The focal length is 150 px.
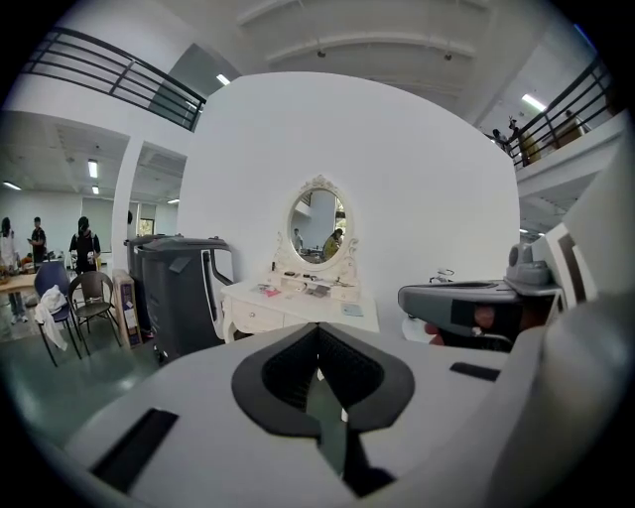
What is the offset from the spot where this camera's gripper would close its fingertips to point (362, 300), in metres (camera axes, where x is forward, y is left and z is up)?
(0.857, -0.297, -0.268)

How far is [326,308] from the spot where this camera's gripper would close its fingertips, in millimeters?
756

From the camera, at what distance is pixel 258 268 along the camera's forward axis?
1.26 metres

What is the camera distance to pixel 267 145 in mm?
1187

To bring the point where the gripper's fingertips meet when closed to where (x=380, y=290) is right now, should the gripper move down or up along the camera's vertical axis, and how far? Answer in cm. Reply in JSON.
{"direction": "down", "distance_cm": 20.6}

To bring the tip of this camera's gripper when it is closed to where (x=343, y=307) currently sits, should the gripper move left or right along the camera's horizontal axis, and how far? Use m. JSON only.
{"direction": "right", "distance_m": 0.146}

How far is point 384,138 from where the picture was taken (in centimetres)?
89.0

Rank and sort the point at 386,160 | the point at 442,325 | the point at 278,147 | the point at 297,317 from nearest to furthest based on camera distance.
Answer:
the point at 442,325 → the point at 297,317 → the point at 386,160 → the point at 278,147

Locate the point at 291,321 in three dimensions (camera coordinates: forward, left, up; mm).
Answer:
(735, 138, -361)

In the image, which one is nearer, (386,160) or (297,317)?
(297,317)

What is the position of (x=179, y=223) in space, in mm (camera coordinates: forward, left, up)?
(1741, 2063, 436)

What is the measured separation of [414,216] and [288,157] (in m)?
1.08

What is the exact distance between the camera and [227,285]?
3.681ft

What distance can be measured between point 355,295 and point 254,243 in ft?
3.09

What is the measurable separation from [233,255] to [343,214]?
1102 mm

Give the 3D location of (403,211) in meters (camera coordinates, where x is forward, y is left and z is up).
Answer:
(0.903, -0.572, 0.275)

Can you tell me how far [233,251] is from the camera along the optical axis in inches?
53.41

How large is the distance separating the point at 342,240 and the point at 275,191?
0.69 metres

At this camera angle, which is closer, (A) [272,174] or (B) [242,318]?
(B) [242,318]

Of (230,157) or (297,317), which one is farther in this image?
(230,157)

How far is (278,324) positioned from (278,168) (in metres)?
1.20

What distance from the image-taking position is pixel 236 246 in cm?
133.9

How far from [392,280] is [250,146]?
1.76 m

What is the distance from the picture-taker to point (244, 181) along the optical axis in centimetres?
128.0

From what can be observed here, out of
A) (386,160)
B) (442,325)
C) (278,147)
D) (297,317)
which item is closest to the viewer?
(442,325)

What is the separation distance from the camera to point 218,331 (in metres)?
1.00

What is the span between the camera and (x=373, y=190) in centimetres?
95.2
